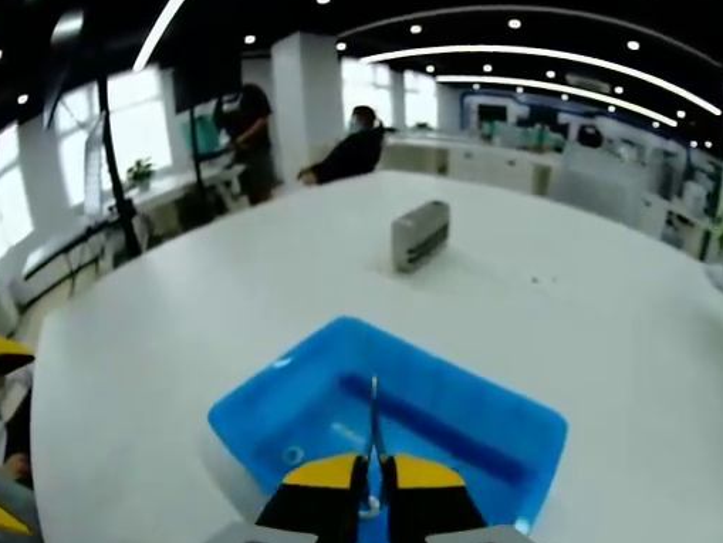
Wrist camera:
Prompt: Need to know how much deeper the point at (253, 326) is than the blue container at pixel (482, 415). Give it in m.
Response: Depth-wise, the point at (253, 326) exceeds the blue container at pixel (482, 415) by 0.146 m.

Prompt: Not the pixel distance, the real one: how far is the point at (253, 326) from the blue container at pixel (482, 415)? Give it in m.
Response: Between the point at (253, 326) and the blue container at pixel (482, 415), the distance is 0.238 m.

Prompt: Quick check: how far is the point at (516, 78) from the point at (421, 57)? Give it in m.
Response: Taking depth into account, the point at (516, 78) and the point at (421, 57) are 1.730 m apart.

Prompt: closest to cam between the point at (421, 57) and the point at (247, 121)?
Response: Comparing the point at (421, 57) with the point at (247, 121), the nearer to the camera is the point at (247, 121).

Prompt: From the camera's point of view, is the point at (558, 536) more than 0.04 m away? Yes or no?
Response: Yes

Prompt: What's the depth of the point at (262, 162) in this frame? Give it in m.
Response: The image puts the point at (262, 162) at a depth of 2.273 m.

